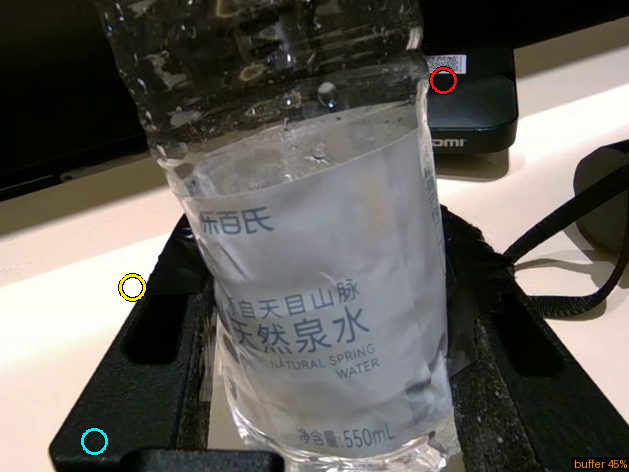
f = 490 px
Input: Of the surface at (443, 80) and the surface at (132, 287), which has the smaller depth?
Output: surface at (132, 287)
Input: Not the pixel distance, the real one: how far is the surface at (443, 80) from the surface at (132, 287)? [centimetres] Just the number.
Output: 18.5
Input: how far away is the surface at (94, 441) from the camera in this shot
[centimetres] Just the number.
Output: 6.4
